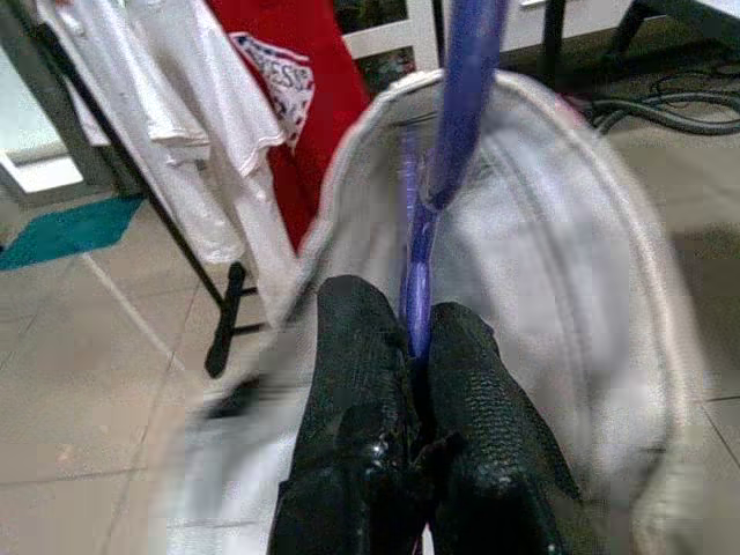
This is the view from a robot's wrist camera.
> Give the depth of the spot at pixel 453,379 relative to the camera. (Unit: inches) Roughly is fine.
It's about 3 in away.
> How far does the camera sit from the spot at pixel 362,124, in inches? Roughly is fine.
Its depth is about 5 in.
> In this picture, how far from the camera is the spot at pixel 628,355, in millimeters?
About 108 mm from the camera.
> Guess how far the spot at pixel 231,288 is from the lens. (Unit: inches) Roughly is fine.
Somewhere near 48 in.
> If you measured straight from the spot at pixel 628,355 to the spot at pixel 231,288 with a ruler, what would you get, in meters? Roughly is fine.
About 1.19 m apart.
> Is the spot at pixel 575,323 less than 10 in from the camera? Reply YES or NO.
YES.
